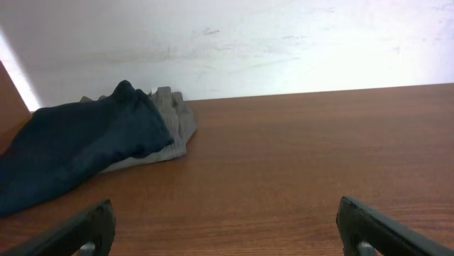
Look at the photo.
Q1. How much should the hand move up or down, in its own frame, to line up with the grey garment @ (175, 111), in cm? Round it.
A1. Down by 12 cm

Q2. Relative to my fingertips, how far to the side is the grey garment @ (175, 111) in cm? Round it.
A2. Left by 12 cm

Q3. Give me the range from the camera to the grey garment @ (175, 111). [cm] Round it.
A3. 51 cm

